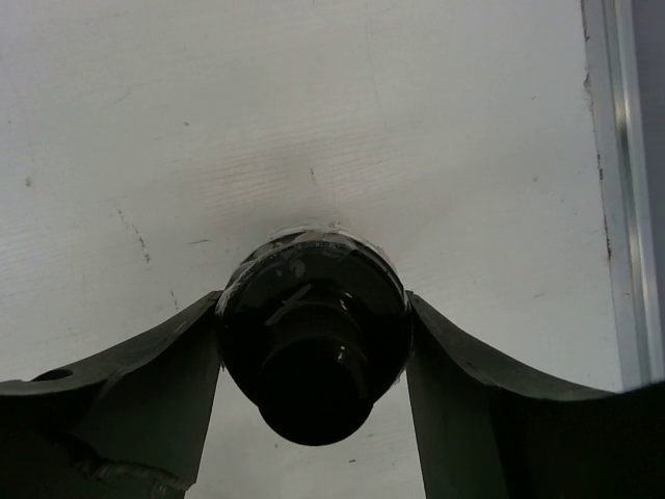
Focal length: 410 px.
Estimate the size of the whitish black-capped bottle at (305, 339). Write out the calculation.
Real span ≈ 5.9 cm
Opposite edges: (242, 390), (393, 271)
Span in pixels = sqrt((393 - 242)^2 + (390 - 271)^2) = 192 px
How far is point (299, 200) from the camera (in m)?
0.237
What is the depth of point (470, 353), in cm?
8.8
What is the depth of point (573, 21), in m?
0.233
